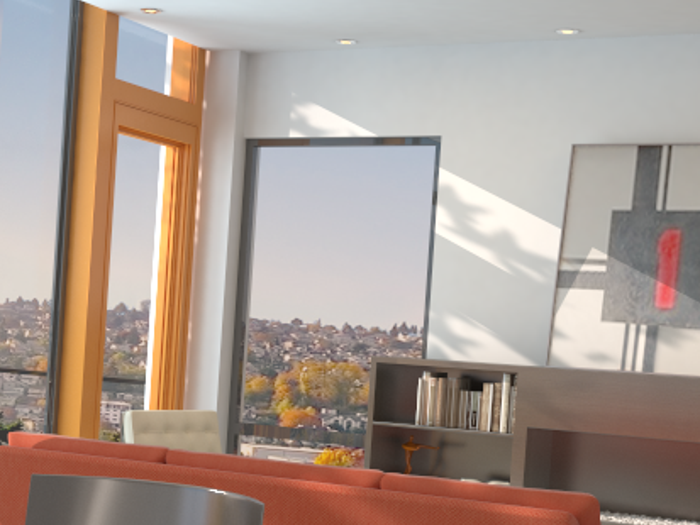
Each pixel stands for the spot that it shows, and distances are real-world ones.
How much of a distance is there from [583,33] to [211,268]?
112 inches

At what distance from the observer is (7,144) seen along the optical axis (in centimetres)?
854

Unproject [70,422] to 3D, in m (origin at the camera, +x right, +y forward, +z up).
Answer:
(-1.69, 8.99, -0.97)

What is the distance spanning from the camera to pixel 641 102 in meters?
9.25

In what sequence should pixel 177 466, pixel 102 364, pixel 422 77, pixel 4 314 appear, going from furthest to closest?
1. pixel 422 77
2. pixel 102 364
3. pixel 4 314
4. pixel 177 466

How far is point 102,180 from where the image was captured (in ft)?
29.9

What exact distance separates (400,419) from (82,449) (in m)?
4.60

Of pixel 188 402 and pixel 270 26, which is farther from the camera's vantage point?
pixel 188 402

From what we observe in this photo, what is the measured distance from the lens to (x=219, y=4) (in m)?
8.82

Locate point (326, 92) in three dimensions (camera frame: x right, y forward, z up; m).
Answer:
(-0.17, 10.08, 1.12)

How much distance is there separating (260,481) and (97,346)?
463cm

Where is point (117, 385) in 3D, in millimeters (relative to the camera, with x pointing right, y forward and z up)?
(-1486, 9548, -786)

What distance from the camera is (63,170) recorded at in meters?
9.05

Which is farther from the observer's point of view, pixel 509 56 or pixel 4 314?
pixel 509 56

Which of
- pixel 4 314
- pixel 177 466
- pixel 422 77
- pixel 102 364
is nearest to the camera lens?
pixel 177 466

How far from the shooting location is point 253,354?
1023 cm

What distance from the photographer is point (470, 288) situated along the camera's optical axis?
9579 millimetres

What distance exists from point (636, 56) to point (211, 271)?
9.94 ft

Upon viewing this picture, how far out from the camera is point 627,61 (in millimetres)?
9310

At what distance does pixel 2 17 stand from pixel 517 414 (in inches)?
145

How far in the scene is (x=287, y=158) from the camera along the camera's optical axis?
1024cm

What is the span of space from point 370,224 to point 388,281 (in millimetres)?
403

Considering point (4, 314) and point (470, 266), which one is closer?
point (4, 314)
